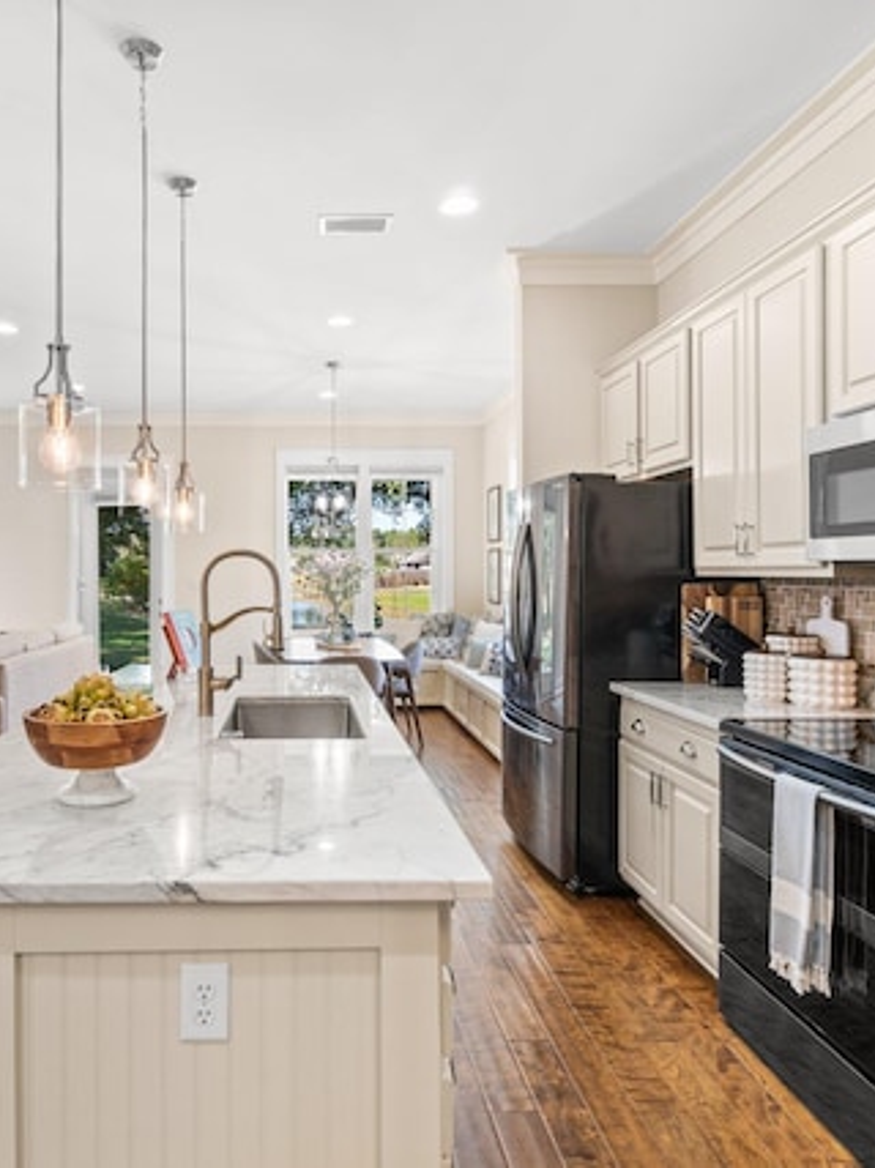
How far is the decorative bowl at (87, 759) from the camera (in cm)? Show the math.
Opposite edges: (24, 727), (165, 727)
Real span: about 25.2 cm
Apparent span = 165 - 24 = 141 px
Focal length: about 870 px
Distance from the camera = focal length * real span / apparent span = 870 * 25.2 / 141 = 155.5 cm
